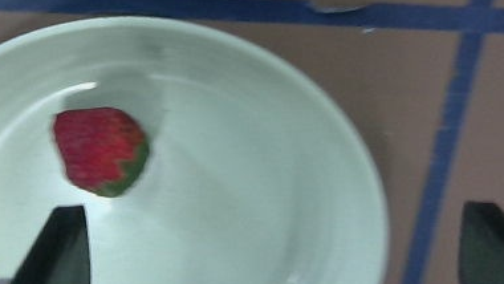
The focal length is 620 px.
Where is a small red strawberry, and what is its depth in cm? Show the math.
Pixel: (104, 147)
Endpoints: (61, 155), (147, 149)
Apparent size = √((147 − 61)² + (155 − 149)²) = 86 px
Real size ≈ 3.1 cm
Distance = focal length × real size ÷ apparent size = 620 × 3.1 ÷ 86 = 22.3 cm
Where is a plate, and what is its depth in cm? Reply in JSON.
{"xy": [239, 258], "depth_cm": 25.5}
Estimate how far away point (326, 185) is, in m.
0.239
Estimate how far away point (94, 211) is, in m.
0.245
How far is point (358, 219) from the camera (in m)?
0.245
